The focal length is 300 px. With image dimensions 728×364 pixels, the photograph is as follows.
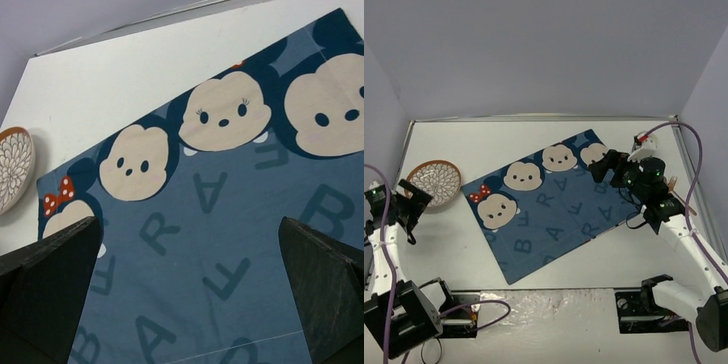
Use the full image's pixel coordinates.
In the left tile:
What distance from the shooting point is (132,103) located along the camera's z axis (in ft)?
1.748

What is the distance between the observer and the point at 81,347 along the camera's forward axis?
0.410 m

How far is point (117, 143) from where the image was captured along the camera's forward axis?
514 millimetres

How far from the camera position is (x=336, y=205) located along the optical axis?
31.5cm

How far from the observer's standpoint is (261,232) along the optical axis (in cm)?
34.4

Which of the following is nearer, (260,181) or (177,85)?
(260,181)

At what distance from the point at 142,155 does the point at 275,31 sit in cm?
27.4

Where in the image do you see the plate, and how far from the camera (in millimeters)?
(2, 173), 655 millimeters

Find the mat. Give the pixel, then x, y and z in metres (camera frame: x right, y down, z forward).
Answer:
(251, 228), at (0.082, 0.054, 0.352)

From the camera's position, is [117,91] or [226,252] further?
[117,91]

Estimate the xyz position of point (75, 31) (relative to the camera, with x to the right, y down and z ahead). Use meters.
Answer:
(-0.254, -0.359, 0.710)

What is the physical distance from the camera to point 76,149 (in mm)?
568

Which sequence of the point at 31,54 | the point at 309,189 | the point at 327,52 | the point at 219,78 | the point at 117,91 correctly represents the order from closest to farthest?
1. the point at 309,189
2. the point at 327,52
3. the point at 219,78
4. the point at 117,91
5. the point at 31,54

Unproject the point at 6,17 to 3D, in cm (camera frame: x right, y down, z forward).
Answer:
(-41.9, -39.4, 71.4)

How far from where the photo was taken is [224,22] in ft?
1.620

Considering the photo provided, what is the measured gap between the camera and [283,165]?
35.8 centimetres

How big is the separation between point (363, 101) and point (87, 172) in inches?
16.84

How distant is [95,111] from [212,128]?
0.876 ft

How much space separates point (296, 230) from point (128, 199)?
0.361 metres
